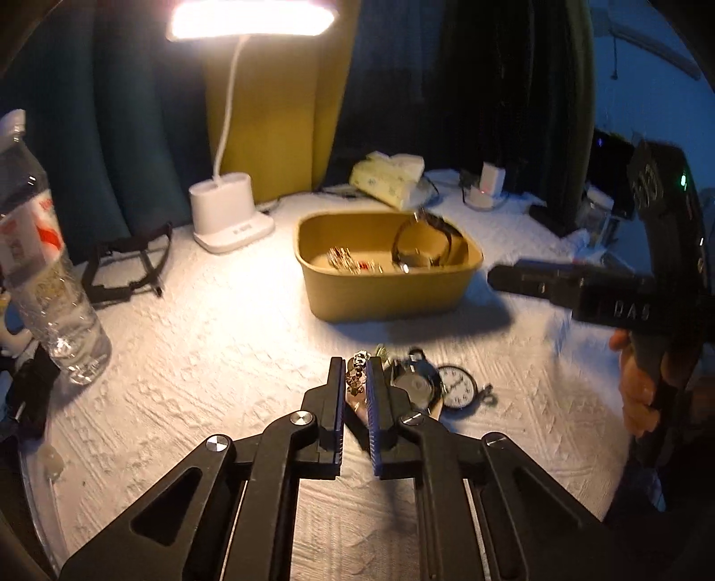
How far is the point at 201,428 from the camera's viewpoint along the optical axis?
0.142m

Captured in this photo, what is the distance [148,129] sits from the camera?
243mm

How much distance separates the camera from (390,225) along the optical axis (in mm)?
295

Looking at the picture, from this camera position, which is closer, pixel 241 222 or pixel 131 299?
pixel 131 299

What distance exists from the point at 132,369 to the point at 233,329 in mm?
99

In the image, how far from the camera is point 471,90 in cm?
69.3

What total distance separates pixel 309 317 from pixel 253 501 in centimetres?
19.3

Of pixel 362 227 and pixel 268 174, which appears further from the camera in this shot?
pixel 268 174

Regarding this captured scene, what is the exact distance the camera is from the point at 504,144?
0.806 meters

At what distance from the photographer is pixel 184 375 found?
172 millimetres

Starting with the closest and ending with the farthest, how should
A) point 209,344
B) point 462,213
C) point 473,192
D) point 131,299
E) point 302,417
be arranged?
point 302,417 < point 209,344 < point 131,299 < point 462,213 < point 473,192

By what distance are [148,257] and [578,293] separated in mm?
421

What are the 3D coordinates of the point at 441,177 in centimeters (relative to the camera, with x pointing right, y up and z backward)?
(21.7, 28.8, -62.3)

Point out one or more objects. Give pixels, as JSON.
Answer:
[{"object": "beaded bracelet", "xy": [355, 377]}]

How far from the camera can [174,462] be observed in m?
0.118

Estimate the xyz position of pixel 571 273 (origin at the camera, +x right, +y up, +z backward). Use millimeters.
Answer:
(113, 10, -111)

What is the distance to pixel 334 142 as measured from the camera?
1.621 ft

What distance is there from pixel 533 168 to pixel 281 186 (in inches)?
37.68
